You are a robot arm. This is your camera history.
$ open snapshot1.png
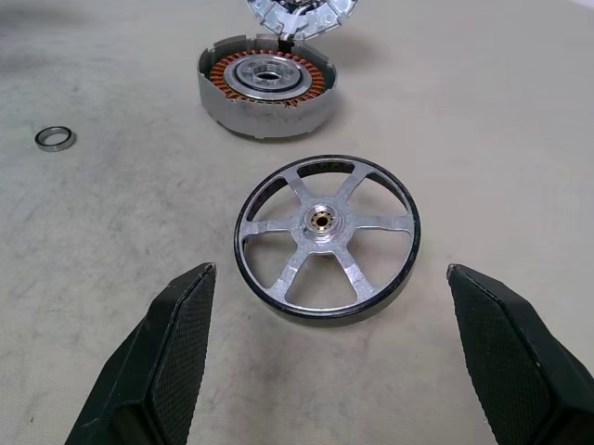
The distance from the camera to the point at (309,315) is 12.0 centimeters.
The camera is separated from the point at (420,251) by 15.1 centimeters.
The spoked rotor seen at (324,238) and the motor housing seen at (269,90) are 10.5 centimeters apart.
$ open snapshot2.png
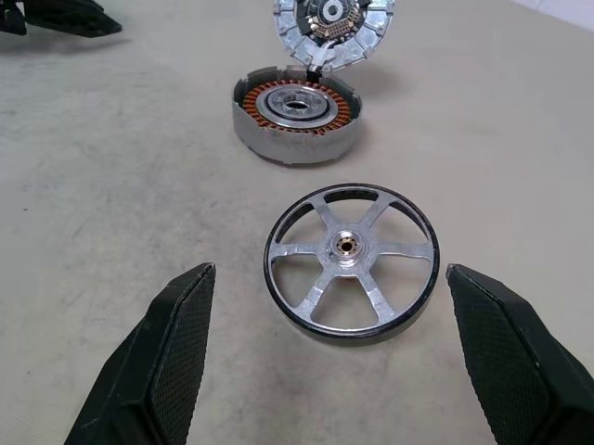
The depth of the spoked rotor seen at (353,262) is 13.9 centimeters.
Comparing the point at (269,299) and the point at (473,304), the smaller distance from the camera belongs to the point at (473,304).
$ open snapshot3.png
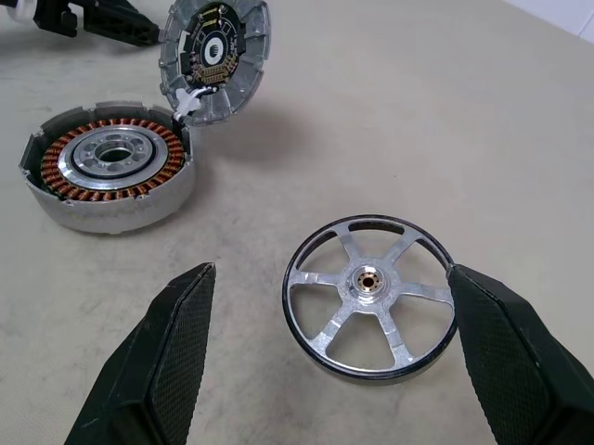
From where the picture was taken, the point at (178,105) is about 21.3 centimeters away.
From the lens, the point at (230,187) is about 21.2 centimeters away.
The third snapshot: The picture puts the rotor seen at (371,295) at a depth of 14.9 centimeters.
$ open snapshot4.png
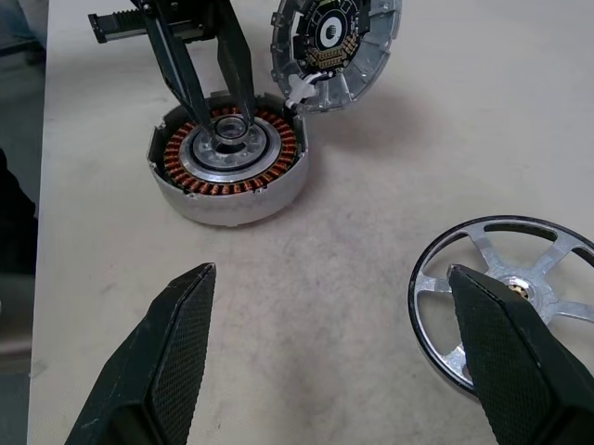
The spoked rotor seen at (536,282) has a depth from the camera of 12.6 centimeters.
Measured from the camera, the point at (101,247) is 17.9 centimeters away.
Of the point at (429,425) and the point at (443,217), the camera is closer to the point at (429,425).
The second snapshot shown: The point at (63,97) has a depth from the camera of 23.7 centimeters.
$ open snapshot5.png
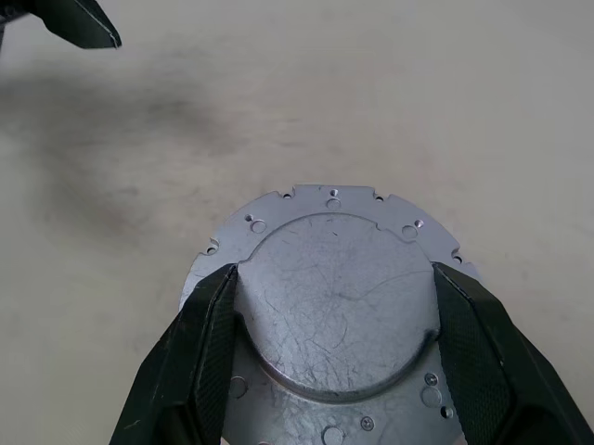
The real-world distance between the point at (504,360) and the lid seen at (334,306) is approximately 4.1 centimeters.
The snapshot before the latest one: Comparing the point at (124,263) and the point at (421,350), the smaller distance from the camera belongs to the point at (421,350).
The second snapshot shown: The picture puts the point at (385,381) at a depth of 13.1 centimeters.
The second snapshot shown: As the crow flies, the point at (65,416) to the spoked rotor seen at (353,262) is 10.8 centimeters.
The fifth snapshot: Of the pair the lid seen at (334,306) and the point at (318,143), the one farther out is the point at (318,143).
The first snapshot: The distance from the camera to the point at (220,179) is 17.5 centimeters.
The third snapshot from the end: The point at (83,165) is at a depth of 18.4 centimeters.
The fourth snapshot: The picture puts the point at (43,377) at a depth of 13.9 centimeters.
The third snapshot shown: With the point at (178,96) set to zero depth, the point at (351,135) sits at 4.1 centimeters.
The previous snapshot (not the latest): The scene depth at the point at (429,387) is 13.5 centimeters.
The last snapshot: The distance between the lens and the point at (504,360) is 6.7 centimeters.
